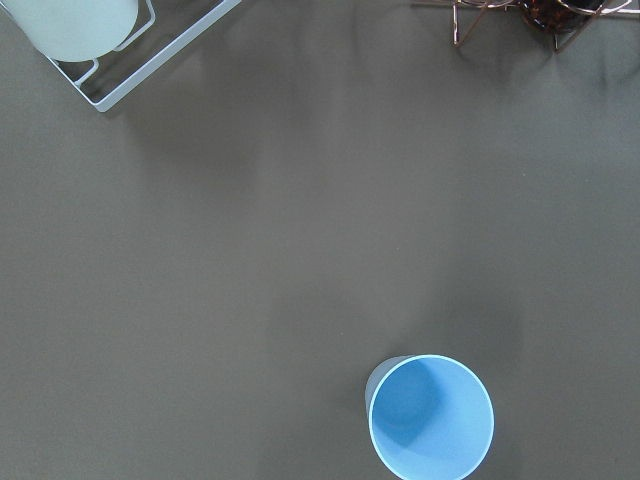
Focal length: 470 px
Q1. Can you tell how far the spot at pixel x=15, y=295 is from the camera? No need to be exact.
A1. It's roughly 36cm from the lens.

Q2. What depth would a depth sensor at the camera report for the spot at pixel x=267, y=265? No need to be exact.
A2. Around 37cm.

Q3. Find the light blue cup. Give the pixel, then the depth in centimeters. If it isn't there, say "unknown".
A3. x=432, y=418, 34cm

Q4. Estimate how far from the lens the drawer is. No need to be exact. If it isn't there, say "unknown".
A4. unknown

